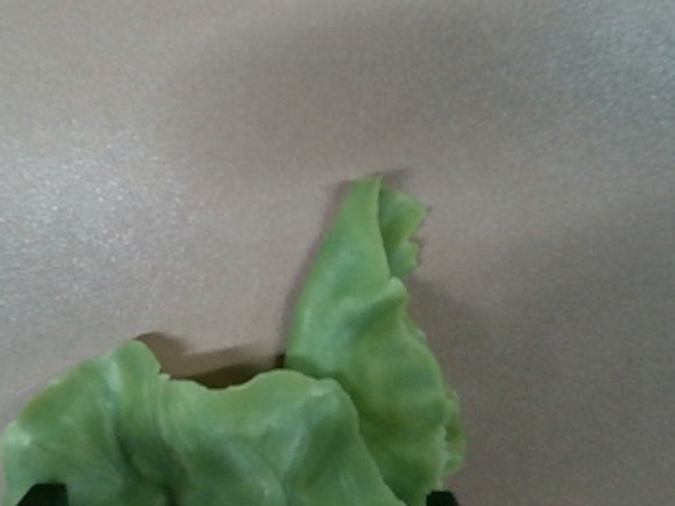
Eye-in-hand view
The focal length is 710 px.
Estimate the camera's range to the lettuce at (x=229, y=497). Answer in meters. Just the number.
0.138
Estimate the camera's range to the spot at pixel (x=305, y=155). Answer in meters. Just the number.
0.149
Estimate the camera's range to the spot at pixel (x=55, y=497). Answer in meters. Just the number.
0.142
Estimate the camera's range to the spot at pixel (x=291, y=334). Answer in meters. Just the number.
0.151
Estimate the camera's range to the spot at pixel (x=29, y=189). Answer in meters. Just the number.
0.148
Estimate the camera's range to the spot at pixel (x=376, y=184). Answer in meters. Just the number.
0.145
